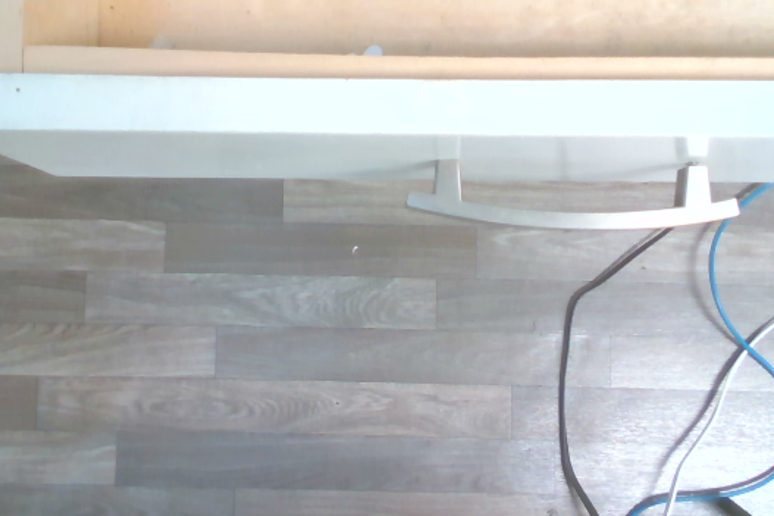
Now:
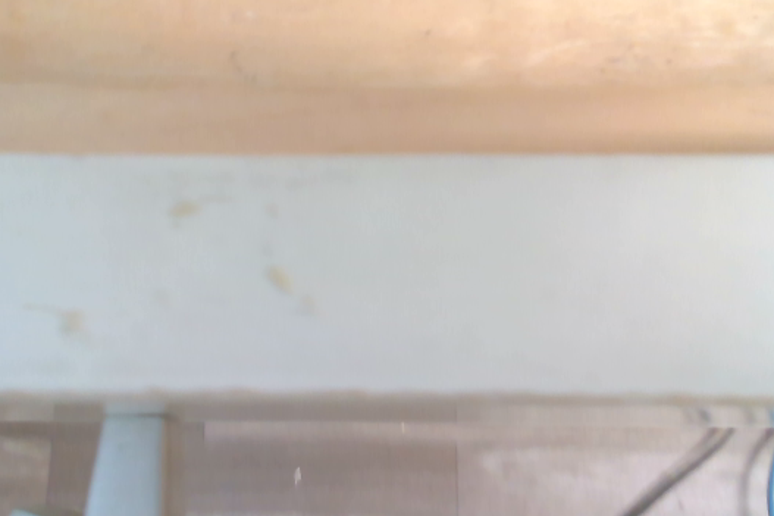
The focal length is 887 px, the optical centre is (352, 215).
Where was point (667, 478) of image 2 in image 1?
[635, 249]
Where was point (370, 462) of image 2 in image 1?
[410, 238]
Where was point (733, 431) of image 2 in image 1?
hidden
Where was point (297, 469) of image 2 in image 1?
[354, 244]
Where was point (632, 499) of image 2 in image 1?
[607, 264]
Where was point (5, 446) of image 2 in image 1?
[129, 226]
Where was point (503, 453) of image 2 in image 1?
[511, 231]
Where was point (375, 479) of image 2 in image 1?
[413, 251]
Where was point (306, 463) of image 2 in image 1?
[361, 240]
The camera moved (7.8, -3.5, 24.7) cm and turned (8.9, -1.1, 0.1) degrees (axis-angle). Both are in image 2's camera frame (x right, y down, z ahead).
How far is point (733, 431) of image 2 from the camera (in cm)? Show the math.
Match in image 1: hidden, so can't triangulate
Estimated depth ≈ 87.2 cm
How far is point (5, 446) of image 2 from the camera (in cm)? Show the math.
Match in image 1: (129, 226)
Lens distortion: small
With the camera's turn undone = (129, 226) rotated by (-8.9, 1.1, -0.1) degrees = (144, 365)
Disparity in x = 144 - 5 = 139 px
Pixels from centre = 144 - 352 = -208 px
Depth = (focal length × move right - pixels from centre × move ahead) / disparity = (887 × 7.8 - (-208) × 24.7) / 139 = (6918.6 - (-5137.6)) / 139 = 12056.2 / 139 = 86.7 cm
